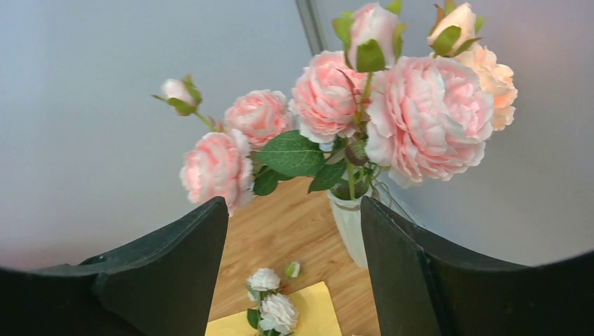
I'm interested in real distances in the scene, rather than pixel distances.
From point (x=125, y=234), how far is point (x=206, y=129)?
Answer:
13.5 inches
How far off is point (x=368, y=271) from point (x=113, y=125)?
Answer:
22.0 inches
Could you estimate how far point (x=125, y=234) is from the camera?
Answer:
28.6 inches
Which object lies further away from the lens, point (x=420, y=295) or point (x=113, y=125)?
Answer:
point (x=113, y=125)
